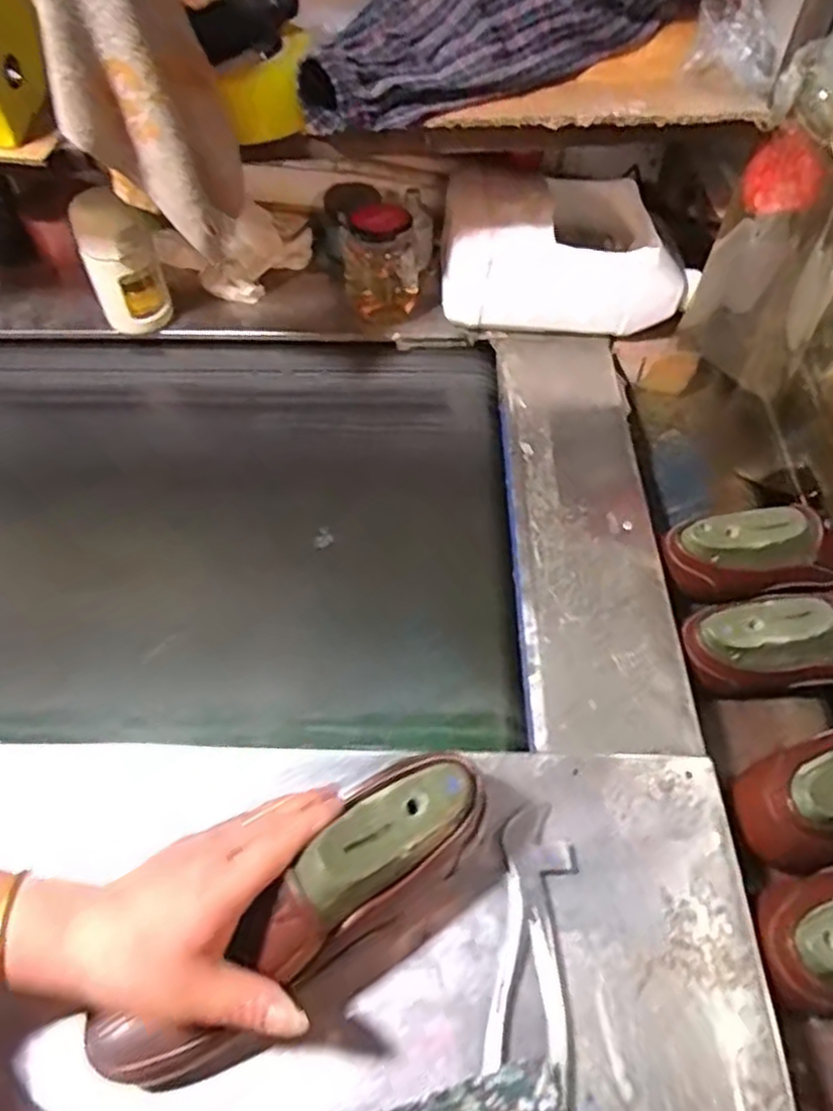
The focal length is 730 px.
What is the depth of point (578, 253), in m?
0.789
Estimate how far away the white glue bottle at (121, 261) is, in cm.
79.3
